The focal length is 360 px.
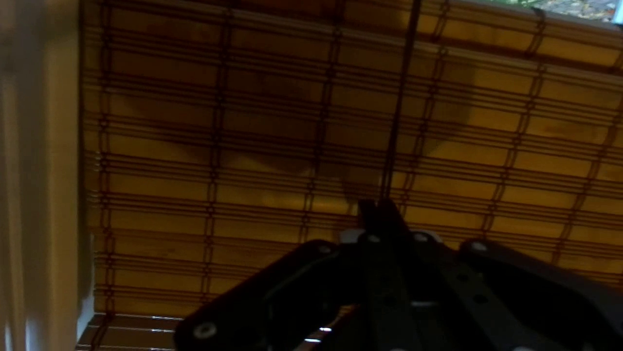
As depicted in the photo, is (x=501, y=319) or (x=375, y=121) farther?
(x=375, y=121)

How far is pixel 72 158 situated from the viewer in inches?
6.48

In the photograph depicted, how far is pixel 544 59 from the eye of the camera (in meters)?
0.18

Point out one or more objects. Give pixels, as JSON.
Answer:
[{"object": "white cord", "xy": [397, 105]}]

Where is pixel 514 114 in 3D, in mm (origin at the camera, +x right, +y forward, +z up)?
(99, 176, 31)

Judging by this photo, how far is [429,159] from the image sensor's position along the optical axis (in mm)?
180

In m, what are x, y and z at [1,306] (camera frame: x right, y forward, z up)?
(-0.134, 0.154, -0.056)

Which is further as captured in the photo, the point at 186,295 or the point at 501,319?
the point at 186,295

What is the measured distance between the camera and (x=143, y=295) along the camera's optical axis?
194 mm

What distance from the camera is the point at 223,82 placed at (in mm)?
163

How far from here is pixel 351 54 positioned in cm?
16.3

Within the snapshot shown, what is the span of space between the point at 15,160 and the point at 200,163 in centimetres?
7.2

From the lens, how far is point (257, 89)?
16.5 centimetres

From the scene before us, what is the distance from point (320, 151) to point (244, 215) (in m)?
0.05

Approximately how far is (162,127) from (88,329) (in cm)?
11.8

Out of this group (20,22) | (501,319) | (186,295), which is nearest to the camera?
(501,319)

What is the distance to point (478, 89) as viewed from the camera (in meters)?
0.17

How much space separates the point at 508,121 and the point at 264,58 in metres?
0.12
